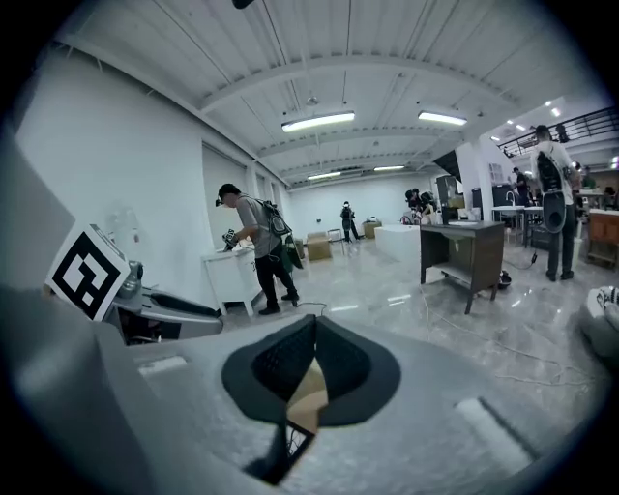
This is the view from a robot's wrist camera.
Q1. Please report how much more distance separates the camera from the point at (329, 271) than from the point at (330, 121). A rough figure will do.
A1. 0.8 meters

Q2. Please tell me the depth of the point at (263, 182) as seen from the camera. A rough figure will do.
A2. 4.0 meters

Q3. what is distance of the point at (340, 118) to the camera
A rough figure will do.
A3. 1.9 meters

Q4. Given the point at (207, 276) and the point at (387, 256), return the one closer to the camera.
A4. The point at (207, 276)

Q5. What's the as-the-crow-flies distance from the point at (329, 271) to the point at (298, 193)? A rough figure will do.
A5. 3.1 meters

